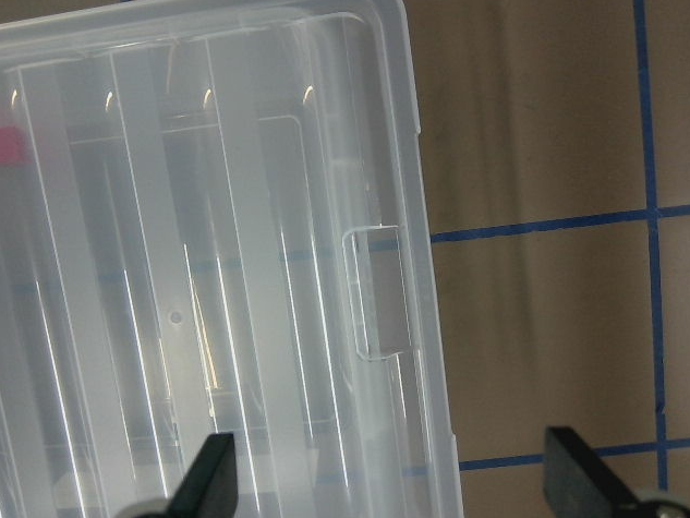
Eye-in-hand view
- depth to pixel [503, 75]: 18.6 inches.
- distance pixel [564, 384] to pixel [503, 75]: 12.1 inches.
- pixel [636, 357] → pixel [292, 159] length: 15.3 inches.
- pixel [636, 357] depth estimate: 19.7 inches.
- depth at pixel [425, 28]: 18.4 inches.
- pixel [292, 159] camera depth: 18.7 inches.
